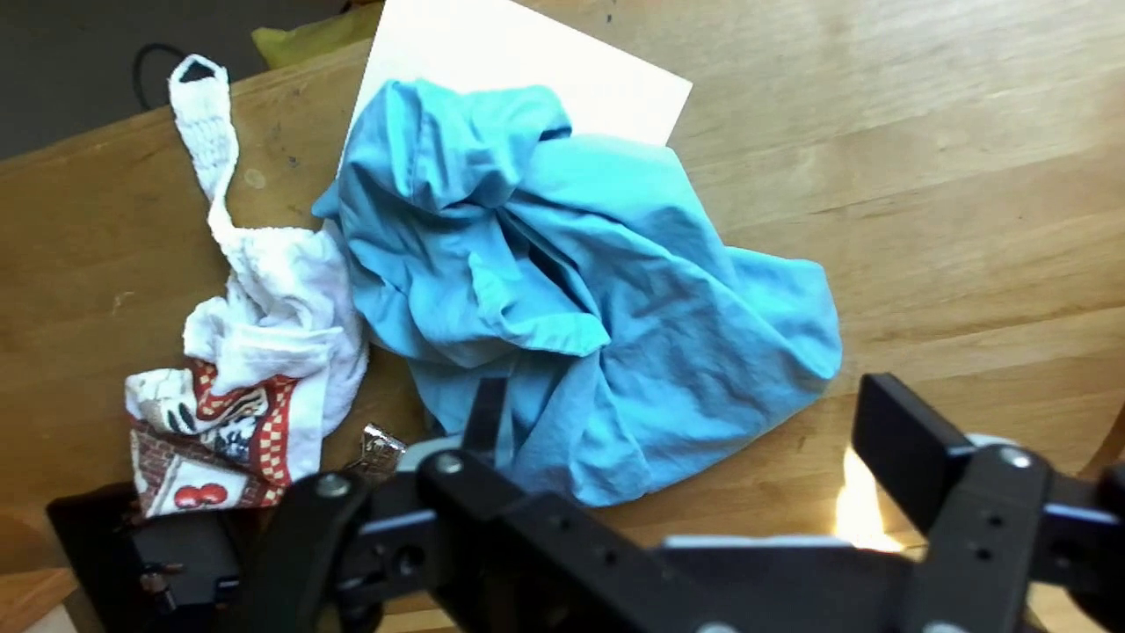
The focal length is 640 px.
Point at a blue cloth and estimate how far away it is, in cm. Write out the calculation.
Position in the image: (650, 289)
Edges: (351, 131), (751, 441)
Size in the image = sqrt((751 - 351)^2 + (441 - 131)^2) = 506 px
Real size ≈ 34.3 cm
Distance = focal length * real size / size in the image = 640 * 34.3 / 506 = 43.4 cm
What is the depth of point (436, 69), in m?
0.454
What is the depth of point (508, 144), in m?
0.375
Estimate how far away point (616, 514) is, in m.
0.548
